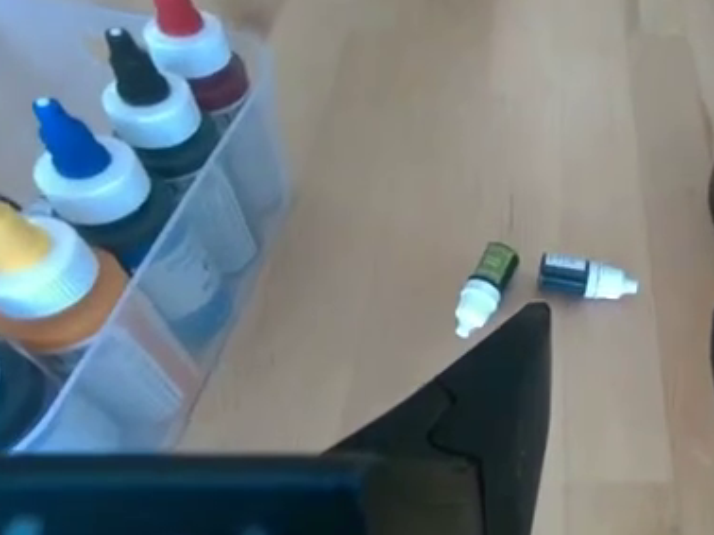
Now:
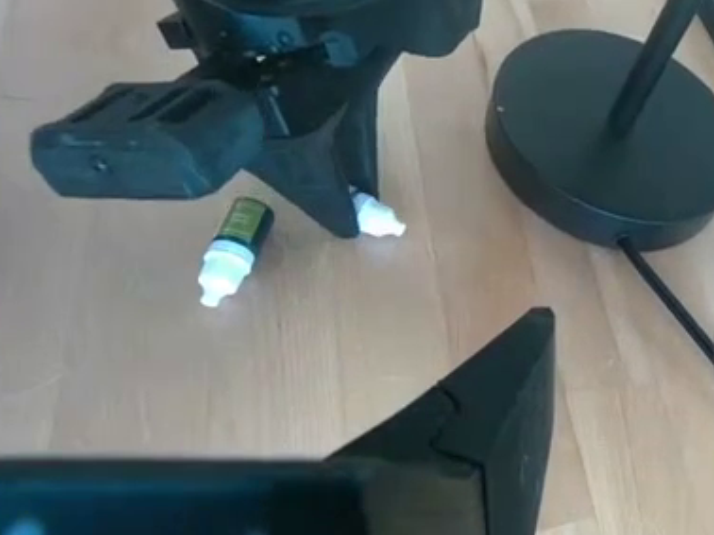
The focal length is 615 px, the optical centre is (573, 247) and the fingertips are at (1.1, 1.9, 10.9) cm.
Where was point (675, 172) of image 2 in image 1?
out of view
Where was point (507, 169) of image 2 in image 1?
out of view
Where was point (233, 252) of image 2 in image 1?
[484, 290]
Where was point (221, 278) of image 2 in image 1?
[473, 313]
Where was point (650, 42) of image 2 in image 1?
out of view
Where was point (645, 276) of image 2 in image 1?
out of view
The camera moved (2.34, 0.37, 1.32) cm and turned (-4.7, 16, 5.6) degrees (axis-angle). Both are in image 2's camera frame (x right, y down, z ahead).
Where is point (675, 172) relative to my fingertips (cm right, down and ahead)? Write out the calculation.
Same point in image 1: out of view, so can't triangulate
Estimated depth ≈ 34.2 cm
Right of the camera = (x − centre x) × depth ÷ focal length = (675 − 573) × 34.2 ÷ 615 = 5.7 cm
Down from the camera = (y − centre y) × depth ÷ focal length = (172 − 247) × 34.2 ÷ 615 = -4.2 cm
From the fingertips = (right, down, depth) − fingertips = (5.7, -4.2, 34.2) − (1.1, 1.9, 10.9) = (4.6, -6.1, 23.3) cm
Between the fingers? no
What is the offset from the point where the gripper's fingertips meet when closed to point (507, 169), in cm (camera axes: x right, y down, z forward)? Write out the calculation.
Same point in image 1: out of view, so can't triangulate
Estimated depth ≈ 32.9 cm
Right of the camera = (x − centre x) × depth ÷ focal length = (507 − 573) × 32.9 ÷ 615 = -3.5 cm
Down from the camera = (y − centre y) × depth ÷ focal length = (169 − 247) × 32.9 ÷ 615 = -4.2 cm
From the fingertips = (right, down, depth) − fingertips = (-3.5, -4.2, 32.9) − (1.1, 1.9, 10.9) = (-4.6, -6.1, 22.0) cm
Between the fingers? no
